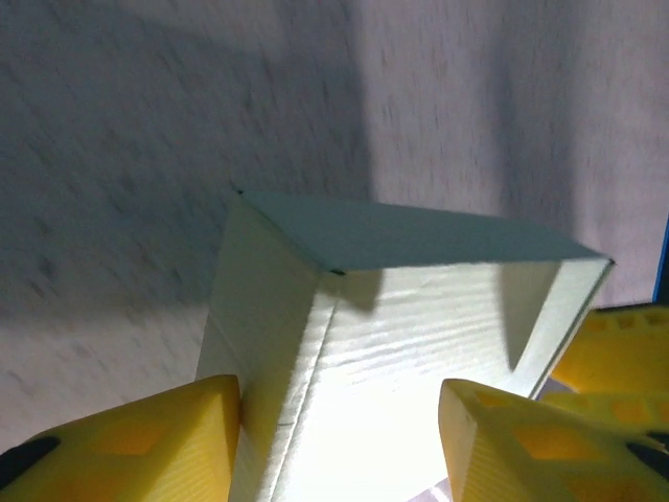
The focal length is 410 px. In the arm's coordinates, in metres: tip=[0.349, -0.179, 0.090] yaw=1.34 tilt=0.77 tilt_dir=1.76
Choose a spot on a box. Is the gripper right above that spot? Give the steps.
Box: at (396, 345)
Spot straight below the gripper: (338, 399)
Offset right in the picture ≈ 0.016 m
Offset up in the picture ≈ 0.009 m
Picture right, in the arm's axes = (cos(yaw), sin(yaw)) = (cos(1.34), sin(1.34)) = (0.229, 0.973)
Picture up, in the arm's axes = (-sin(yaw), cos(yaw)) = (-0.973, 0.229)
Move = offset right · picture right + offset up · picture up = 0.016 · (0.229, 0.973) + 0.009 · (-0.973, 0.229) = (-0.005, 0.018) m
New position = tip + move = (0.349, -0.179) + (-0.005, 0.018) = (0.344, -0.161) m
Length of the move = √((-0.005)² + 0.018²) = 0.019 m
Lined up (within 0.02 m)? 0.019 < 0.02, so yes
